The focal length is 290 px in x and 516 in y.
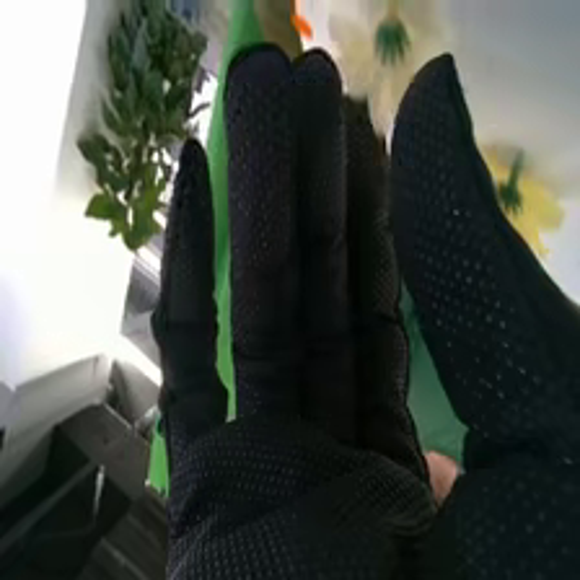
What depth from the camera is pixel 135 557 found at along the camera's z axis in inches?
80.19

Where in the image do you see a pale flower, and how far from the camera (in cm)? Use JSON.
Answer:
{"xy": [392, 40], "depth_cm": 10.3}

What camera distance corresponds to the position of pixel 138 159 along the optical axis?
2460mm

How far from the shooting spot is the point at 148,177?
8.261ft

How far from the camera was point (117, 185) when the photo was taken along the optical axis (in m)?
2.474

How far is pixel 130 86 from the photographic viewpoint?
2230 millimetres

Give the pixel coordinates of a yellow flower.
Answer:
(511,187)

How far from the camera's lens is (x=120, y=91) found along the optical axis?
7.336ft

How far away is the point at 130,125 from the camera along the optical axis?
2.317 m
